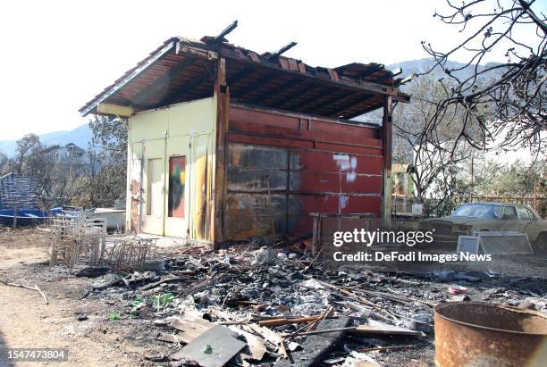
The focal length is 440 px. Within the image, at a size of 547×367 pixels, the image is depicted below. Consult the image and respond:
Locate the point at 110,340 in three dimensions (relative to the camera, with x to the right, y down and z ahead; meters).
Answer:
(-1.85, 1.78, 4.97)

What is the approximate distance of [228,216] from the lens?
1129 cm

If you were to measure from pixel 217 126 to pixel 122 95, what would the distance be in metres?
4.49

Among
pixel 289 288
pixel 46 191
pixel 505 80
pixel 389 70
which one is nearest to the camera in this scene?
pixel 505 80

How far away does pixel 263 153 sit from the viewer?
1211 centimetres

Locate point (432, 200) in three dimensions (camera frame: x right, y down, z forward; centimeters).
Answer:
(685, 73, 1897)

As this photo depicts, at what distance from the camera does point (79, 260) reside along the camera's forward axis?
8.99m

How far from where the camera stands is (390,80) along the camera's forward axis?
47.5ft

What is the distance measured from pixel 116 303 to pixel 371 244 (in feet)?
20.9

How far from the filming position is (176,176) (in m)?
12.7

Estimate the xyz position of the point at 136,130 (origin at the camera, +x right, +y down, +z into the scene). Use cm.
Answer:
(-457, -176, 1464)

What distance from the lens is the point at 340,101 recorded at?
15.8 m

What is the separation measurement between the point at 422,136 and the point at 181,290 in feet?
14.7

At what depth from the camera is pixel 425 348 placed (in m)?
4.88

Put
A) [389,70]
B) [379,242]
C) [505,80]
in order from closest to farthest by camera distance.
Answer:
1. [505,80]
2. [379,242]
3. [389,70]

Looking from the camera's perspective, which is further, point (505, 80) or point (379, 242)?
point (379, 242)

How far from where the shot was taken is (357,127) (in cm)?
1497

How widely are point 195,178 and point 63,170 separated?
18305 millimetres

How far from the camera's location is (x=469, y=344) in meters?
2.96

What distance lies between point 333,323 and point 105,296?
12.1 ft

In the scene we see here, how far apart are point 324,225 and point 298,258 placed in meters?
1.11

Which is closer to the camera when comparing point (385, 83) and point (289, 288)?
point (289, 288)
